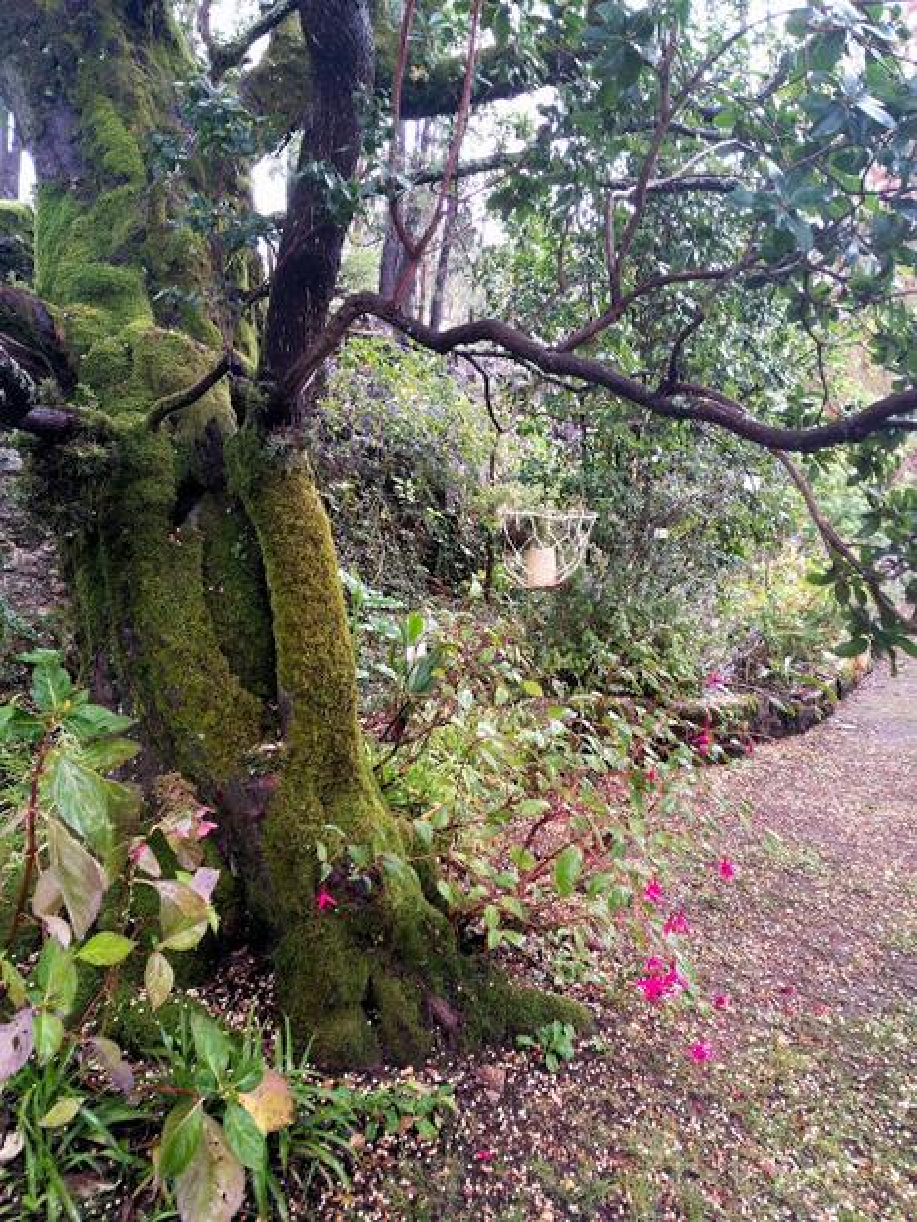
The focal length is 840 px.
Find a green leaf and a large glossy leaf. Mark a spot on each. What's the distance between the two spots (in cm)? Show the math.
Green leaf: pixel (76, 878), depth ≈ 113.1 cm
Large glossy leaf: pixel (82, 800), depth ≈ 114.2 cm
Offset across the image ≈ 10.2 cm
Depth offset = 114.2 - 113.1 = 1.1 cm
Distance = √(offset across the image² + depth offset²) = √(10.2² + 1.1²) = 10.3 cm
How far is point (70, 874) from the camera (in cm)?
113.0
